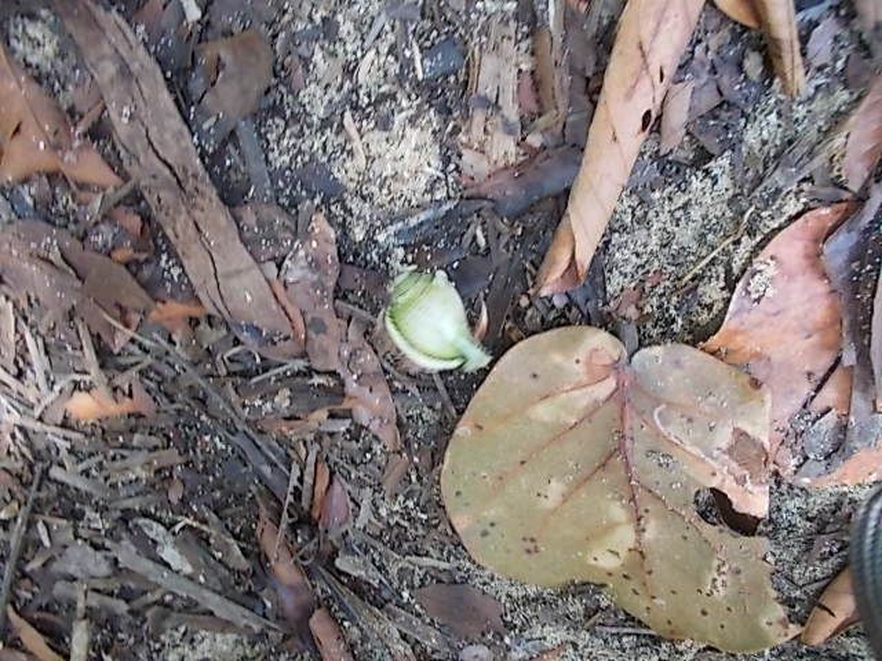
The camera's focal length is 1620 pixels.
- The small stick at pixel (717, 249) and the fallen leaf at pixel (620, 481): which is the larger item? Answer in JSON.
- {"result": "fallen leaf"}
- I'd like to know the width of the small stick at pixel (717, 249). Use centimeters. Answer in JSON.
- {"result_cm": 0.2}
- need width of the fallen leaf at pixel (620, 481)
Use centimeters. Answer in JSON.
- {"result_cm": 9.0}
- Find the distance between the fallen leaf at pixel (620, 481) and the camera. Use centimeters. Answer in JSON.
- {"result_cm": 52.4}
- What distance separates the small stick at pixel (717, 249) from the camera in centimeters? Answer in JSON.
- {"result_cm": 50.9}
